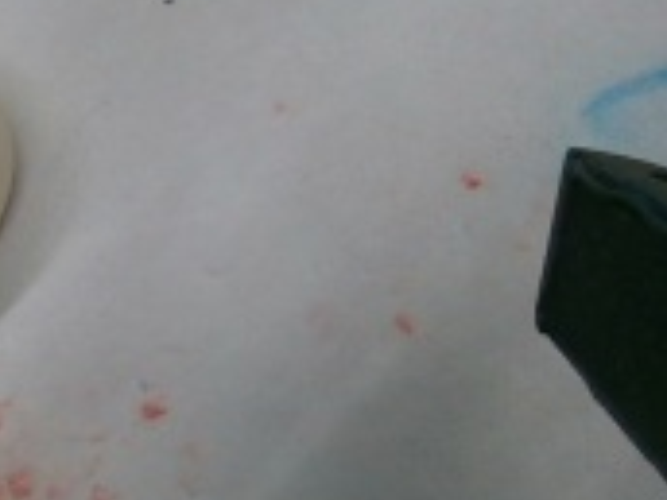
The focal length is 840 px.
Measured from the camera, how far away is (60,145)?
0.177m

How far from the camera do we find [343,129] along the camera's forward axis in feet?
0.541

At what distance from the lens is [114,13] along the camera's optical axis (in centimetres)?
19.3

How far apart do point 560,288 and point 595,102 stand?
0.062m

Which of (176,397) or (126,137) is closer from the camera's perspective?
(176,397)

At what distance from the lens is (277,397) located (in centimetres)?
14.3

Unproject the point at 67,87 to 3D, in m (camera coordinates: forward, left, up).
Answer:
(0.185, 0.060, 0.037)

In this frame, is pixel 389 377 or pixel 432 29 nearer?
pixel 389 377

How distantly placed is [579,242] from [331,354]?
0.054 metres

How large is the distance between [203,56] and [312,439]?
88 millimetres

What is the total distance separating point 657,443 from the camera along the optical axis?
0.092 m

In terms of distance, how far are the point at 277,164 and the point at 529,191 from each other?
0.046 meters

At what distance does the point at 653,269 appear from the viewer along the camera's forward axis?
0.091m

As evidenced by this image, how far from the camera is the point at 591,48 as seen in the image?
0.163 meters

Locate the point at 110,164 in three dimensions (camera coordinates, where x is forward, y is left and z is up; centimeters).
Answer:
(17.2, 4.7, 1.8)

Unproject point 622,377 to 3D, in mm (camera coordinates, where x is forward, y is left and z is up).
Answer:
(97, -31, -14)

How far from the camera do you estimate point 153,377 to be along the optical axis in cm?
14.8

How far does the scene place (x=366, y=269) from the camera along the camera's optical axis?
0.494ft

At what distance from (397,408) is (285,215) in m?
0.043

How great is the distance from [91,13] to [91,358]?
8.9cm

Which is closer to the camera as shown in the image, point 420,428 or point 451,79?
point 420,428
